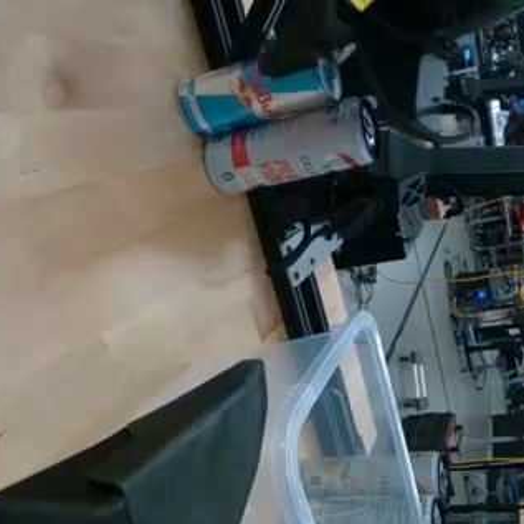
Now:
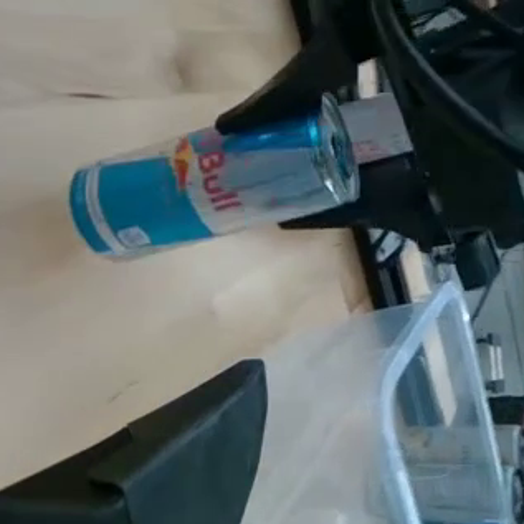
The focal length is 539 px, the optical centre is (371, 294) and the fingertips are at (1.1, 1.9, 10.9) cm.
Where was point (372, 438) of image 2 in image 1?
[278, 483]
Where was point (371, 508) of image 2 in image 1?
out of view
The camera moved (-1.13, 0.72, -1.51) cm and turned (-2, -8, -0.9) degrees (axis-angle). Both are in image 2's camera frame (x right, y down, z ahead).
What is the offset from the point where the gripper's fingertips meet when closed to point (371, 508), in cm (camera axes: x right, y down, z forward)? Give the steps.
In image 1: out of view, so can't triangulate
Depth ≈ 31.4 cm
Right of the camera = (x - centre x) · depth / focal length = (371 - 371) · 31.4 / 539 = 0.0 cm
Down from the camera = (y - centre y) · depth / focal length = (508 - 294) · 31.4 / 539 = 12.5 cm
From the fingertips = (right, down, depth) - fingertips = (0.0, 12.5, 31.4) - (1.1, 1.9, 10.9) = (-1.1, 10.6, 20.5) cm
Between the fingers? no
